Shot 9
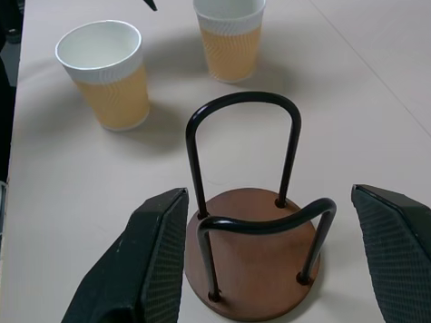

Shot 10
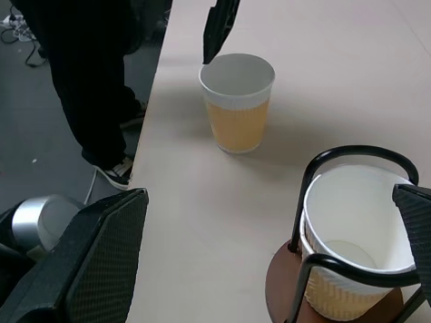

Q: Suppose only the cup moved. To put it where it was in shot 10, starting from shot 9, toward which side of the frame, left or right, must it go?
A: right
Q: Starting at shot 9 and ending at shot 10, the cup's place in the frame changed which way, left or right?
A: right
